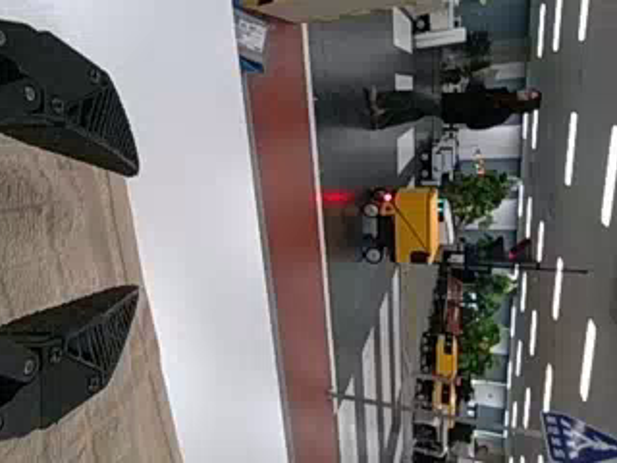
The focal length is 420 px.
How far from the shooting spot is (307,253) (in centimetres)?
294.7

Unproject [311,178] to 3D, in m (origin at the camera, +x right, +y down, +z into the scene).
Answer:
(0.016, -0.379, 2.998)

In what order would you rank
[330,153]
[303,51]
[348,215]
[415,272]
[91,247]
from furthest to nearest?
[415,272]
[348,215]
[330,153]
[303,51]
[91,247]

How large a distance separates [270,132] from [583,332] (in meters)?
6.411

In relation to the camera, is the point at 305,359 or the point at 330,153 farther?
the point at 330,153

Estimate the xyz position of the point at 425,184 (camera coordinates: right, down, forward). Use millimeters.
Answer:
(2473, -1009, 9058)

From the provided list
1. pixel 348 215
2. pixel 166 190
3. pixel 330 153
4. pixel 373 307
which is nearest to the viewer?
pixel 166 190

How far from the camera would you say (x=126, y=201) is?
0.895 feet

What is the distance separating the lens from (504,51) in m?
12.479

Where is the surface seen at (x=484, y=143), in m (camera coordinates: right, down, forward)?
(5.453, -2.726, 13.223)

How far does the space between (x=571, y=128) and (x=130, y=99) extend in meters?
8.782

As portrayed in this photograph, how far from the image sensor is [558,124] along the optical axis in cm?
864.1

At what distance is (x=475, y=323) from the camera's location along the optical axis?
11324 mm

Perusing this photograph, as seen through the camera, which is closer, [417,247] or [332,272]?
[332,272]

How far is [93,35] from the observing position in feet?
0.822

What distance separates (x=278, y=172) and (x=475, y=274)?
1177.6 cm

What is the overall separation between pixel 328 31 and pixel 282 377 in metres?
2.605

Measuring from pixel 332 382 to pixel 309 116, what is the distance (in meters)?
2.239

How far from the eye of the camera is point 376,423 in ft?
18.015

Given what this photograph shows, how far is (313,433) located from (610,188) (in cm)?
487.7

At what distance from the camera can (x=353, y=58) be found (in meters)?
4.018

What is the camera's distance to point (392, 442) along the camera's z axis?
263.01 inches

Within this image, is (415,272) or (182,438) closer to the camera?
(182,438)
